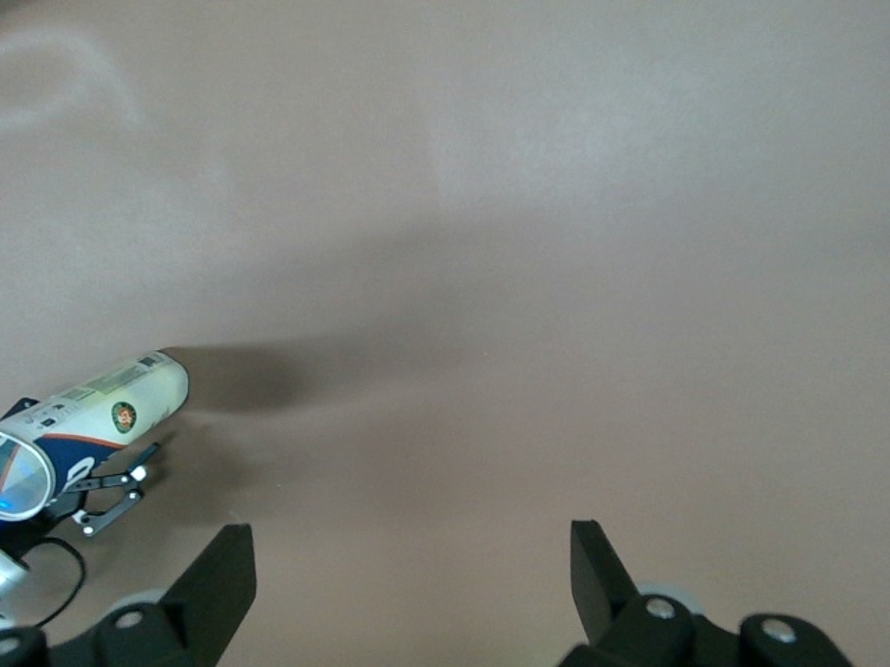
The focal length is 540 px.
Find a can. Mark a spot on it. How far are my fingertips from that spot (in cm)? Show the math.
Where the fingertips would meet: at (412, 531), depth ≈ 16.4 cm
Can: at (63, 437), depth ≈ 41.4 cm
Forward = object depth - fingertip depth = 41.4 - 16.4 = 25.0 cm
Right of the fingertips ≈ -28.8 cm
Down from the fingertips ≈ 1.9 cm
Distance = sqrt(forward^2 + right^2 + down^2) = sqrt(25.0^2 + (-28.8)^2 + 1.9^2) = 38.2 cm
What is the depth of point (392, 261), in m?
0.55
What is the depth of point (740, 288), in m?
0.52
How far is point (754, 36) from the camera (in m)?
0.46
